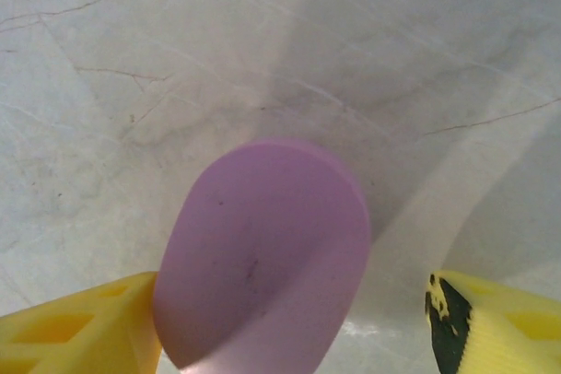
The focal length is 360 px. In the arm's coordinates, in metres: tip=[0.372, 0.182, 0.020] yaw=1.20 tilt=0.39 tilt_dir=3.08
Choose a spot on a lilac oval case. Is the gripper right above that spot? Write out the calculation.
Lilac oval case: pixel (262, 254)
Going straight down, the gripper lands at: (296, 290)
Offset right in the picture ≈ -0.004 m
Offset up in the picture ≈ 0.016 m
Picture right, in the arm's axes = (cos(yaw), sin(yaw)) = (cos(1.20), sin(1.20)) = (0.362, 0.932)
Picture up, in the arm's axes = (-sin(yaw), cos(yaw)) = (-0.932, 0.362)
Move = offset right × picture right + offset up × picture up = -0.004 × (0.362, 0.932) + 0.016 × (-0.932, 0.362) = (-0.016, 0.002) m
New position = tip + move = (0.372, 0.182) + (-0.016, 0.002) = (0.356, 0.184) m
Distance to move = √((-0.016)² + 0.002²) = 0.016 m
Lined up (within 0.02 m)? 0.016 < 0.02, so yes
